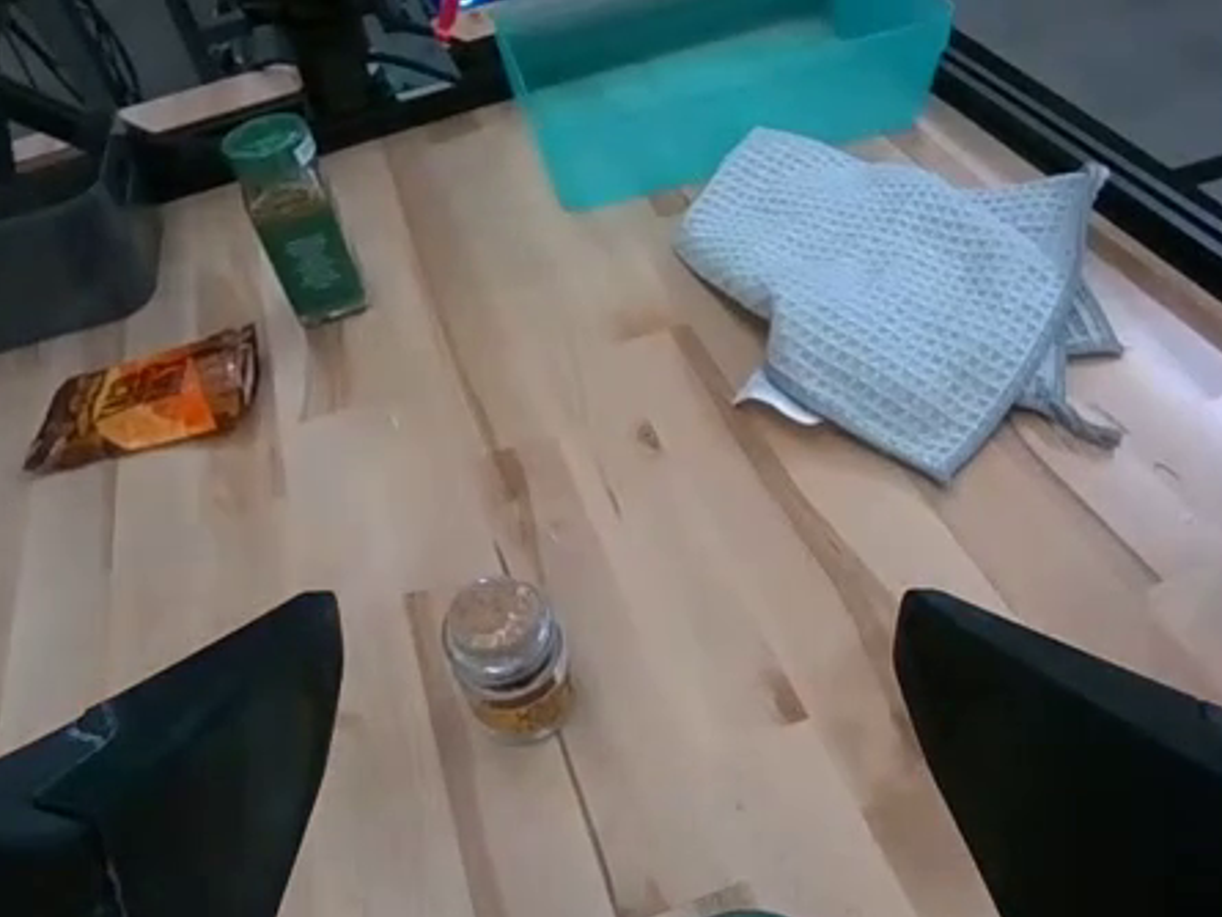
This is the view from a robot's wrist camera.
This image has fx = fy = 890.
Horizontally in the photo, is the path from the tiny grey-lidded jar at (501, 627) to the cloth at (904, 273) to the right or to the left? Right
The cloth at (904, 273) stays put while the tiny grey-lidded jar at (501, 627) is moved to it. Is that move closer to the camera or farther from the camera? Farther
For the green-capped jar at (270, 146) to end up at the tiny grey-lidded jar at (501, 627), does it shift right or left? Right
